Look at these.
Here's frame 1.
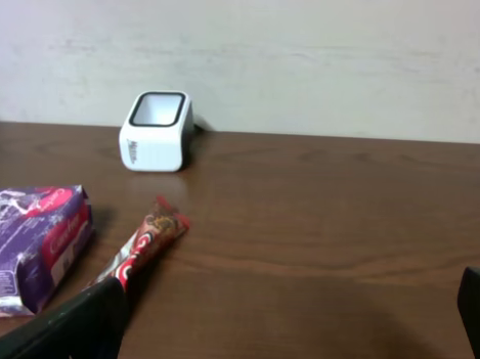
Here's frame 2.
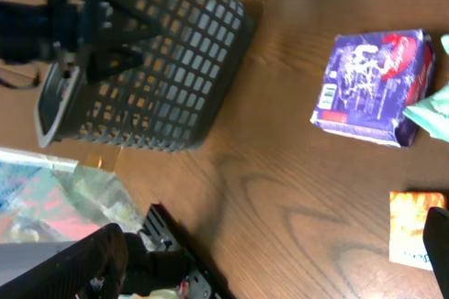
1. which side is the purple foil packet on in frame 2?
Right.
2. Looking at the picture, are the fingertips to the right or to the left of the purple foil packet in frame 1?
Right.
